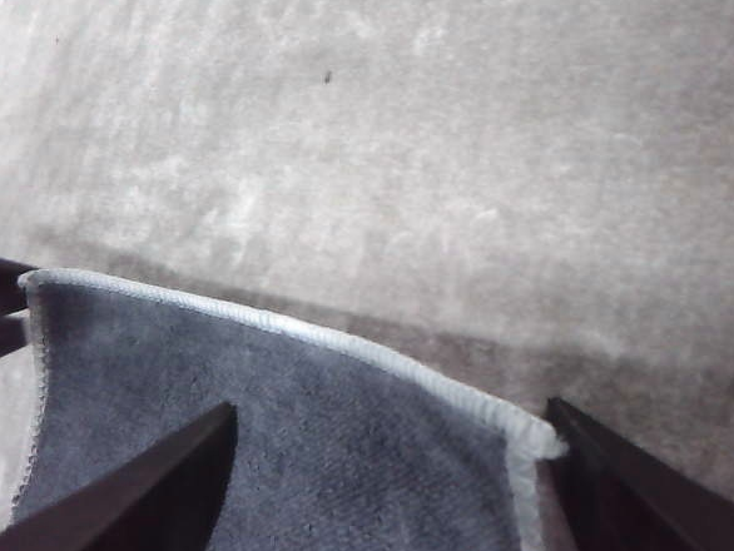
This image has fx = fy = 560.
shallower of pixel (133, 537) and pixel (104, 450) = pixel (133, 537)
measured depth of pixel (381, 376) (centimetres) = 14.9
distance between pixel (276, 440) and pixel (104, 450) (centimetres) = 9.1
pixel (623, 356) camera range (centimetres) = 12.0
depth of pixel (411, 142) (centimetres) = 16.9
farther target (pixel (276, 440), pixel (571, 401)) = pixel (276, 440)
